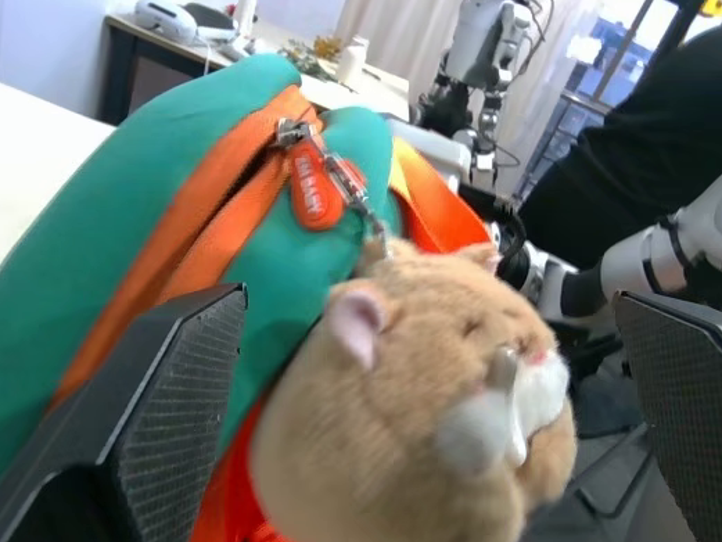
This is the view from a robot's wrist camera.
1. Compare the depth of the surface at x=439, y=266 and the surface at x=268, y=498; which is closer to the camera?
The surface at x=268, y=498
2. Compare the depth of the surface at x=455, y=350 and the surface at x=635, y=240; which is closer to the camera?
The surface at x=455, y=350
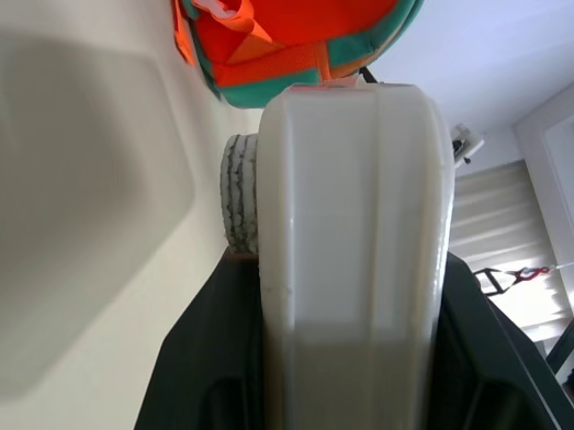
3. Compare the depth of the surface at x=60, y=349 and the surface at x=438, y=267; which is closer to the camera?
The surface at x=438, y=267
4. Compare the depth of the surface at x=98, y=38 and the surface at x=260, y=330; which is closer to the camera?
The surface at x=260, y=330
